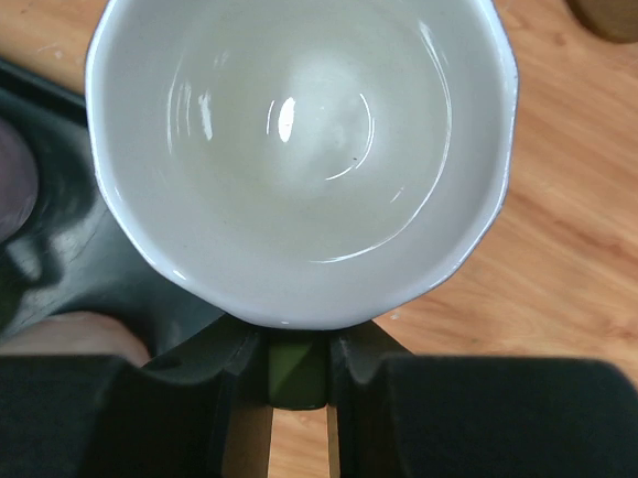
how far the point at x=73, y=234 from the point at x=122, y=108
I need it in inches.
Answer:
7.7 inches
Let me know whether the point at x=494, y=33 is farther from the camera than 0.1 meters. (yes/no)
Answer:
no
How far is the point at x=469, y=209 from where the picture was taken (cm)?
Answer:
8.9 centimeters
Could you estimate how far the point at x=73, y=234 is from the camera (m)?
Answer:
0.250 meters
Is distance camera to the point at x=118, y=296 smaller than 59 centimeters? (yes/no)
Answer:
yes
